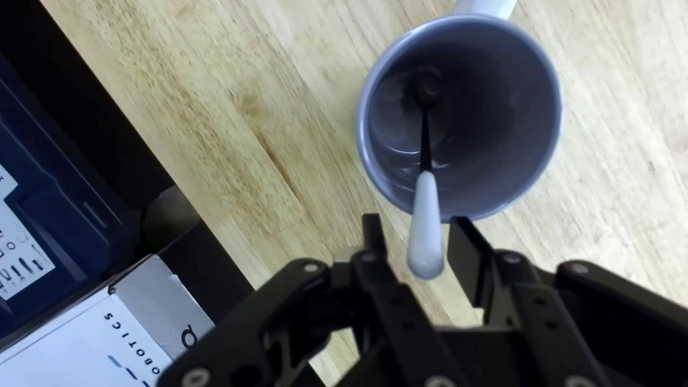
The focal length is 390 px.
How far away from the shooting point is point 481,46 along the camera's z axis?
18.8 cm

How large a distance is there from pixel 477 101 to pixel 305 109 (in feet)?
0.386

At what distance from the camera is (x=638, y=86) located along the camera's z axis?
281 millimetres

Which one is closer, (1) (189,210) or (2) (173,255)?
(2) (173,255)

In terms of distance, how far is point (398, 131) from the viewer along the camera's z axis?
27.8 centimetres

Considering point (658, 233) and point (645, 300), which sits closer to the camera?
point (645, 300)

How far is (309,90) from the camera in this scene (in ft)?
0.918

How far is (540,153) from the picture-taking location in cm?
16.8

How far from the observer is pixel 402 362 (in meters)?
0.075

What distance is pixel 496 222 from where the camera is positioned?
305mm

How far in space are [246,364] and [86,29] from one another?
28.4 cm

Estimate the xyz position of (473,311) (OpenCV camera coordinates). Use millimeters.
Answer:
(105, 95, 324)

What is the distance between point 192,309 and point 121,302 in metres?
0.114

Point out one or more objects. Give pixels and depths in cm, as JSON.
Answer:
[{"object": "spoon", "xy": [426, 231], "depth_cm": 14.6}]

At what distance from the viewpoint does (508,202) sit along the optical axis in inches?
6.70

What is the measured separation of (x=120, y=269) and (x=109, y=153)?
0.227 meters

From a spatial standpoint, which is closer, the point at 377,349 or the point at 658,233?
the point at 377,349

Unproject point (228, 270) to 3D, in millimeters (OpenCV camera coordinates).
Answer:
(-266, 170, 892)
